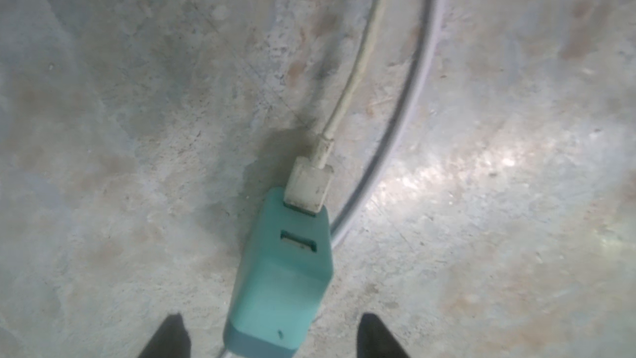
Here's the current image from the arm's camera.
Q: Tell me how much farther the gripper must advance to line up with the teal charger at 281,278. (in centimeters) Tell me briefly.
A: It's 1.5 centimetres.
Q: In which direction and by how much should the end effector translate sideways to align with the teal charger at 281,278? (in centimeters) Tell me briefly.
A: Roughly 0.4 centimetres right for the teal charger at 281,278.
